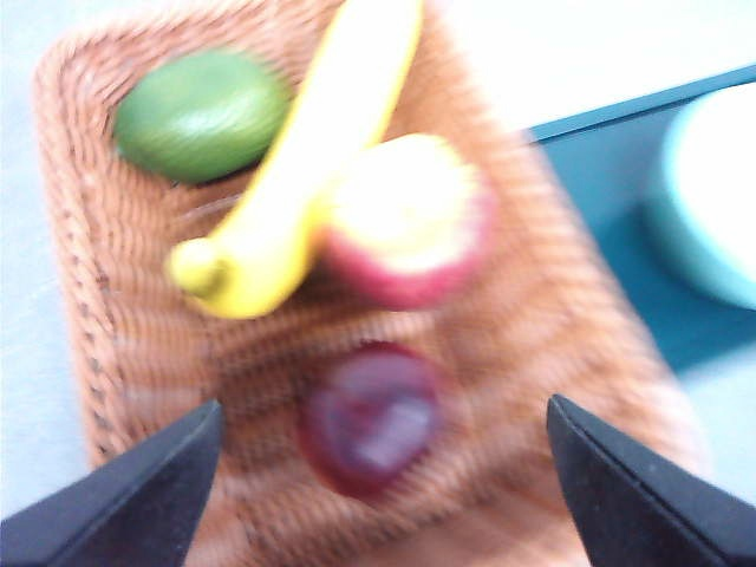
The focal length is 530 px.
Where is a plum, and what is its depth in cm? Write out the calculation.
Pixel: (371, 416)
Edge pixels: (320, 470), (427, 360)
Span in the image = sqrt((427 - 320)^2 + (470 - 360)^2) = 153 px
Actual span: about 5.5 cm
Distance from the camera = focal length * actual span / span in the image = 530 * 5.5 / 153 = 19.1 cm
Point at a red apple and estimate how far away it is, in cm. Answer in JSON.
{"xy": [408, 225], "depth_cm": 20.5}
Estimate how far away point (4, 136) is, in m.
0.301
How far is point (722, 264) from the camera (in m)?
0.254
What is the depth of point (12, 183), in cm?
29.0
